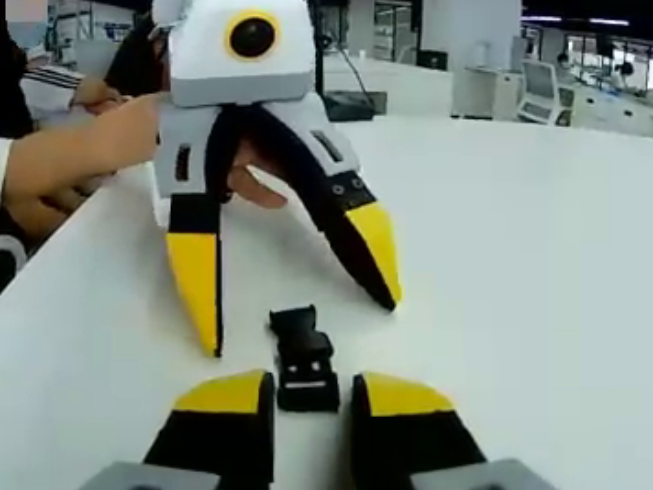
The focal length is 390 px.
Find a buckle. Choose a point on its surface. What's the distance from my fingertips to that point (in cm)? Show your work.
Where the fingertips would meet: pixel (348, 365), depth ~ 12.8 cm
Buckle: pixel (303, 360), depth ~ 13.1 cm
Ahead = object depth - fingertip depth = 13.1 - 12.8 = 0.3 cm
Right of the fingertips ~ -1.6 cm
Down from the fingertips ~ 0.0 cm
Distance = sqrt(ahead**2 + right**2 + down**2) = sqrt(0.3**2 + (-1.6)**2 + 0.0**2) = 1.6 cm
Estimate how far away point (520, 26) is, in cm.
419.3
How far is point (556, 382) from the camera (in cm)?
11.8
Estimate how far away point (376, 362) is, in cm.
13.8
